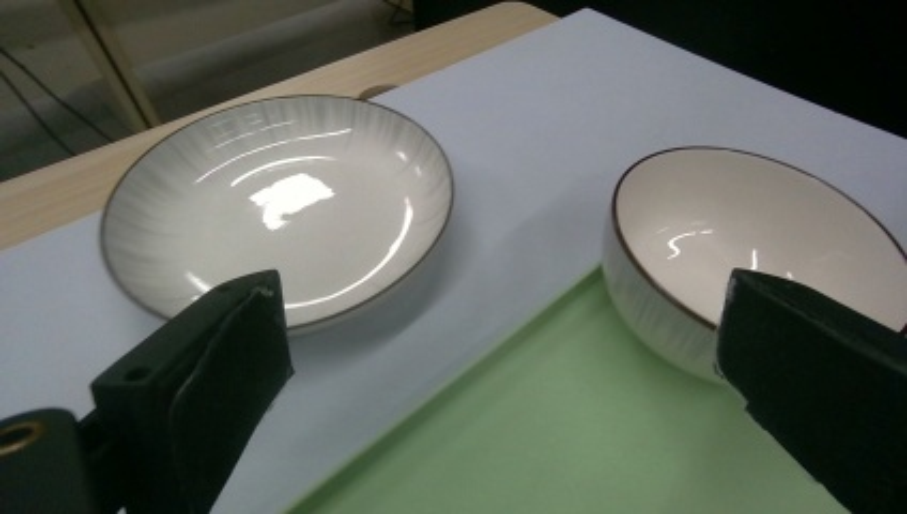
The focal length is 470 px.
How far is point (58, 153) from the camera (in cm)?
129.8
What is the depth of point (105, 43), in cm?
114.8
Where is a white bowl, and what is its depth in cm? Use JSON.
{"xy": [719, 210], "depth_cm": 23.6}
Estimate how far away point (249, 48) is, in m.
1.445
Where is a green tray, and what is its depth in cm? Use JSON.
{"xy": [572, 429], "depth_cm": 19.9}
